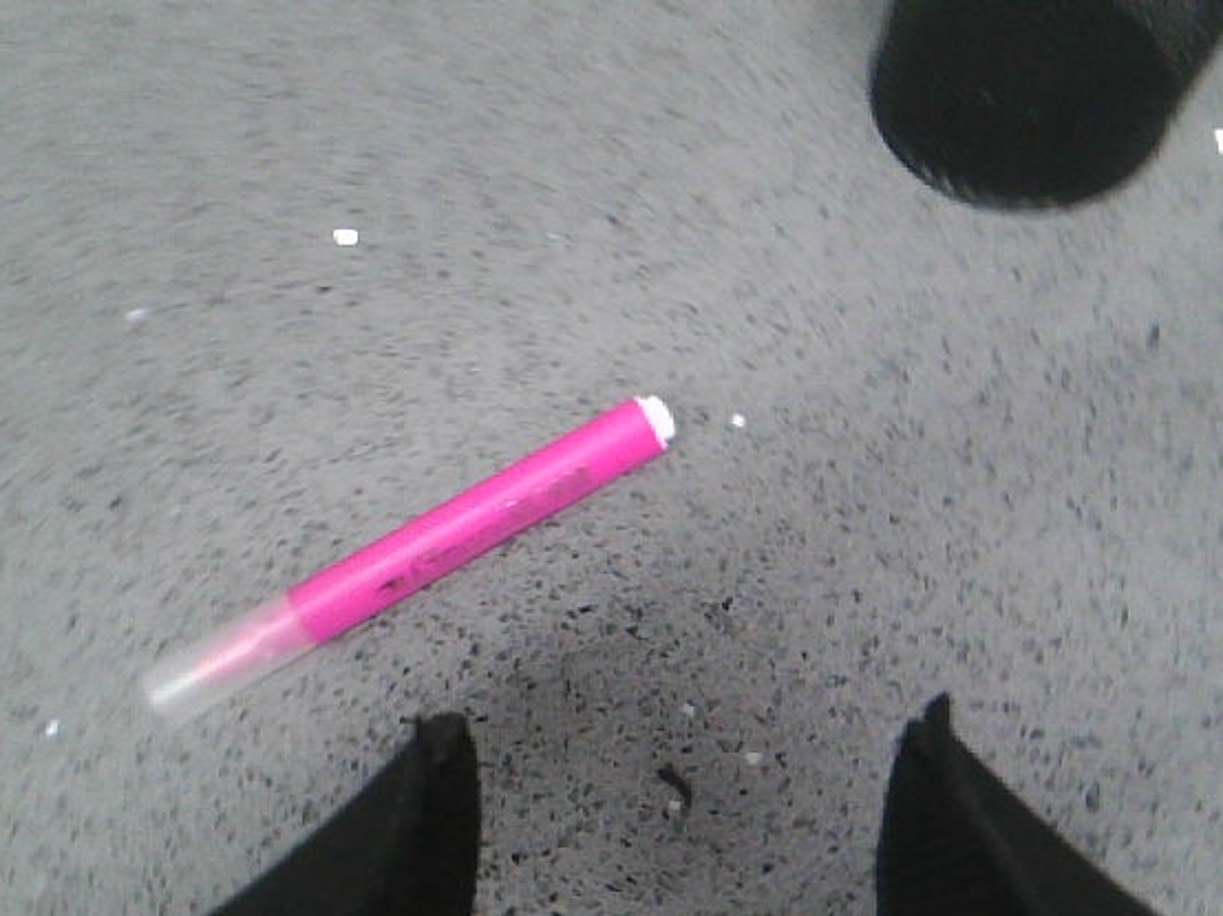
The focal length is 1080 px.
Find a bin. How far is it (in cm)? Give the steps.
Position in the image: (1036, 84)
Endpoints: (870, 105), (1179, 105)
Size in pixels = 1179 - 870 = 309 px
True size: about 7.7 cm
Distance from the camera = focal length * true size / size in pixels = 1080 * 7.7 / 309 = 26.9 cm
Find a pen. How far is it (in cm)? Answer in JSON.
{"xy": [455, 537], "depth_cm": 25.2}
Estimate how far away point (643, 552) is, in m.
0.263
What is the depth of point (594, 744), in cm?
24.9
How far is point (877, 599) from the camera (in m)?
0.258
